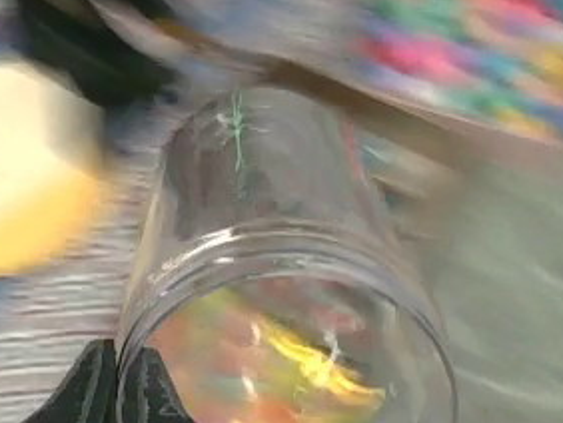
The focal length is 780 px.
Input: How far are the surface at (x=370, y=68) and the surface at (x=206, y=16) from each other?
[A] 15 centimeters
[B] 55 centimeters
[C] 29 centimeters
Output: [A] 15 centimeters
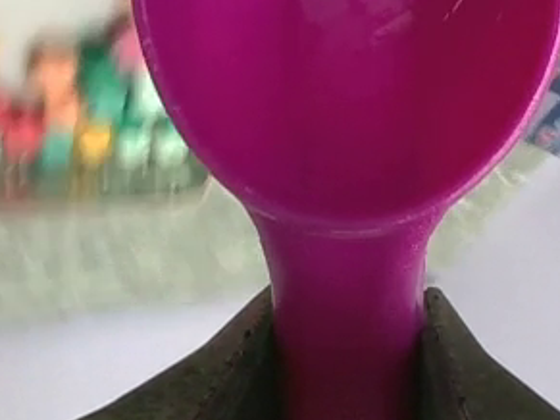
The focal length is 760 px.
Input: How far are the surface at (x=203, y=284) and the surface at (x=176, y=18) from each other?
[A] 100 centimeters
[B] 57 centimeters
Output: [B] 57 centimeters
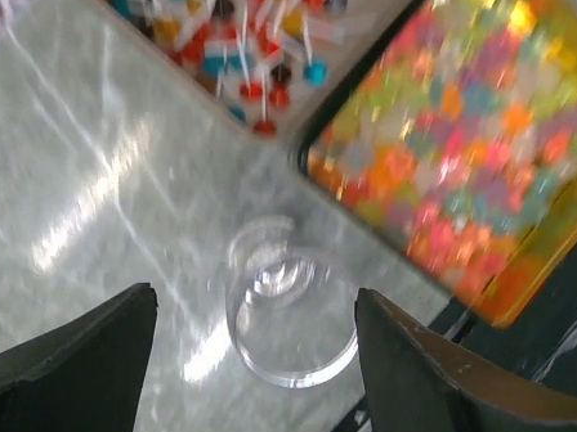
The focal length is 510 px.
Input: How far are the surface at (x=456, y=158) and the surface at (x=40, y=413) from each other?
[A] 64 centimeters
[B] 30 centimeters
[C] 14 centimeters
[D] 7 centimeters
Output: [B] 30 centimeters
